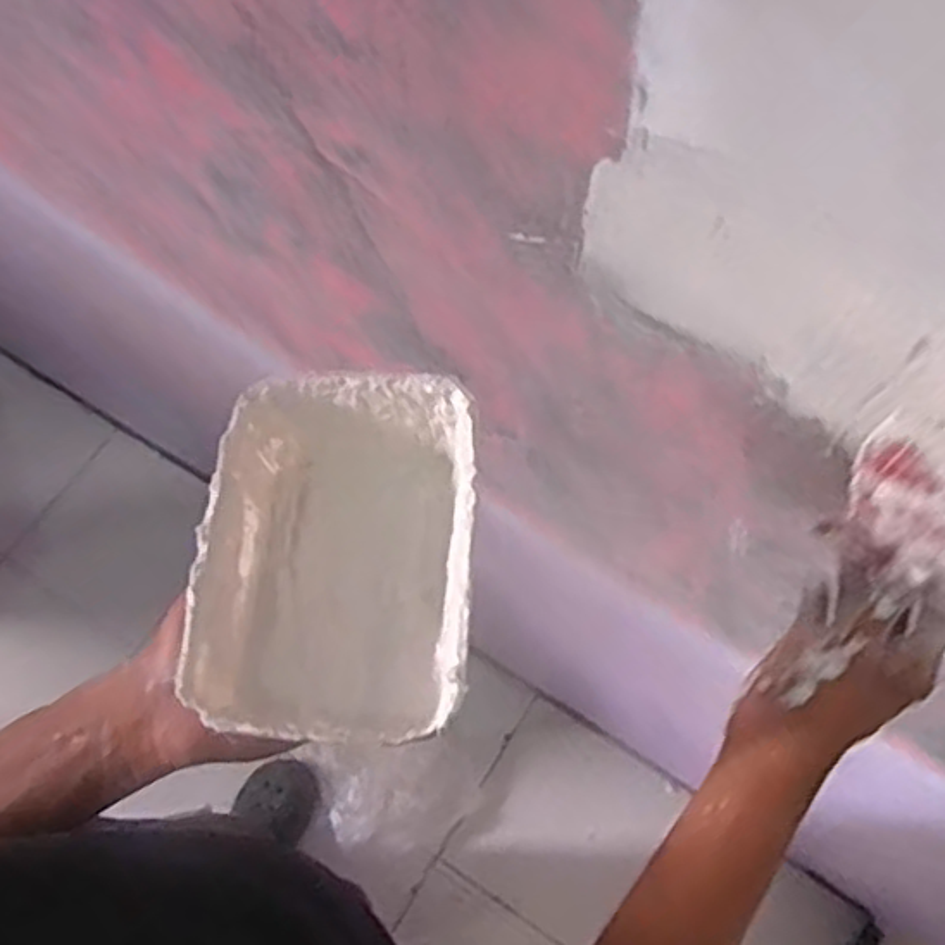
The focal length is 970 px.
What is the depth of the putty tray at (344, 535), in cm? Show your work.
Edges: (326, 375), (326, 741)
Actual span ≈ 17.0 cm
Span in pixels = 741 − 375 = 366 px
Distance from the camera = focal length × actual span / span in pixels = 970 × 17.0 / 366 = 45.1 cm
